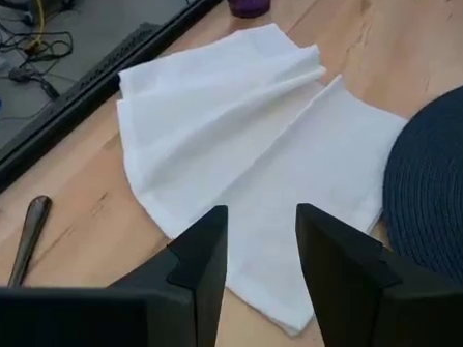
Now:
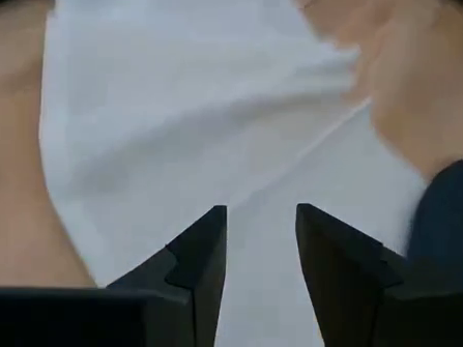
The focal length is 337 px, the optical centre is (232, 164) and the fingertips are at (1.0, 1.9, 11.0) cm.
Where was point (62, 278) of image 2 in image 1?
[150, 240]
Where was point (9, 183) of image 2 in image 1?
[116, 195]
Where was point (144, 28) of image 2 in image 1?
[176, 88]
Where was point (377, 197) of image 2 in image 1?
[357, 144]
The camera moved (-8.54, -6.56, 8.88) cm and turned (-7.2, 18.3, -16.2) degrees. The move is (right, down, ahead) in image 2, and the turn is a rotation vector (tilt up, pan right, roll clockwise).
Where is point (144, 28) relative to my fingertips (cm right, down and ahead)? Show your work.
Match in image 1: (176, 88)
Lens distortion: small
Without the rotation = (176, 88) rotated by (7.2, -18.3, 16.2) degrees = (86, 0)
Disparity in x = 86 - 144 = -58 px
Pixels from centre = 86 - 232 = -146 px
Depth = (focal length * move right - pixels from centre * move ahead) / disparity = (337 * (-8.54) - (-146) * 8.88) / (-58) = (-2877.98 - (-1296.48)) / (-58) = -1581.5 / (-58) = 27.3 cm
Right of the camera ≈ -7.2 cm
Down from the camera ≈ -11.1 cm
From the fingertips = (right, down, depth) - fingertips = (-7.2, -11.1, 27.3) - (1.0, 1.9, 11.0) = (-8.2, -13.0, 16.3) cm
Between the fingers? no
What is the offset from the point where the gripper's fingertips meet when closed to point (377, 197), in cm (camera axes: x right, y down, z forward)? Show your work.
Match in image 1: (357, 144)
Lens distortion: small
Without the rotation = (357, 144) rotated by (7.2, -18.3, 16.2) degrees = (252, 123)
Disparity in x = 252 - 377 = -125 px
Pixels from centre = 252 - 232 = 20 px
Depth = (focal length * move right - pixels from centre * move ahead) / disparity = (337 * (-8.54) - 20 * 8.88) / (-125) = (-2877.98 - 177.6) / (-125) = -3055.58 / (-125) = 24.4 cm
Right of the camera = (x - centre x) * depth / focal length = (377 - 232) * 24.4 / 337 = 10.5 cm
Down from the camera = (y - centre y) * depth / focal length = (197 - 164) * 24.4 / 337 = 2.4 cm
From the fingertips = (right, down, depth) - fingertips = (10.5, 2.4, 24.4) - (1.0, 1.9, 11.0) = (9.5, 0.5, 13.4) cm
Between the fingers? no
